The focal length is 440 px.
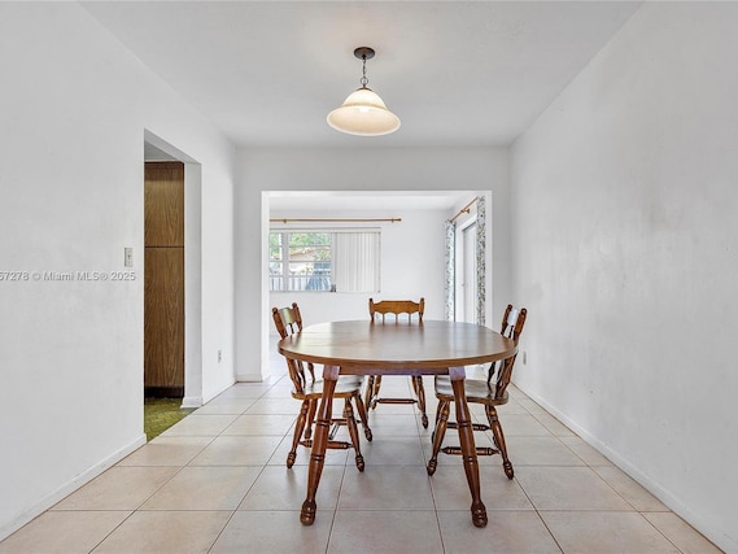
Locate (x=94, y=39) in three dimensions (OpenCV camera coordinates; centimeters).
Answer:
(-144, -125, 235)

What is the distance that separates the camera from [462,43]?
2.51 meters

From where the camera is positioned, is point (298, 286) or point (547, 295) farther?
point (298, 286)

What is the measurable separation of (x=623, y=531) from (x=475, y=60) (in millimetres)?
2589

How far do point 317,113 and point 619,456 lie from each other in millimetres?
3178

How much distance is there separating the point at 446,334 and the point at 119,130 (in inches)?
87.1

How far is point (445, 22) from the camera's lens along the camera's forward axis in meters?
2.31

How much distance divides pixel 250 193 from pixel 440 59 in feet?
8.32

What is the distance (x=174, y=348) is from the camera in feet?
12.6

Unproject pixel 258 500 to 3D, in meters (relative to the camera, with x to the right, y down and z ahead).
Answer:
(-0.50, 1.02, 2.03)

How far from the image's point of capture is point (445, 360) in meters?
1.71

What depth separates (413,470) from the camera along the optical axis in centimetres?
231

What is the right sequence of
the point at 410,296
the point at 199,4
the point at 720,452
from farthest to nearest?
the point at 410,296
the point at 199,4
the point at 720,452

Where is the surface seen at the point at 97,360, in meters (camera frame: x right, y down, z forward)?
(-1.42, 0.43, 2.35)

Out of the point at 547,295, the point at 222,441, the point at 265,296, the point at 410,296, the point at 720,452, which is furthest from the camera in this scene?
the point at 410,296

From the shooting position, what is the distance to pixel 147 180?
149 inches

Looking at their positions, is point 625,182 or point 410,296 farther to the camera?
point 410,296

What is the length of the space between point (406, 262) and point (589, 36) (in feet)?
18.6

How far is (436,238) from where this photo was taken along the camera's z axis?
793 centimetres

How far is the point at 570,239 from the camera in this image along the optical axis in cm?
299

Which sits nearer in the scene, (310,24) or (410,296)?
(310,24)

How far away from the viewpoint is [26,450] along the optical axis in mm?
1871

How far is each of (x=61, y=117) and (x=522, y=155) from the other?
138 inches
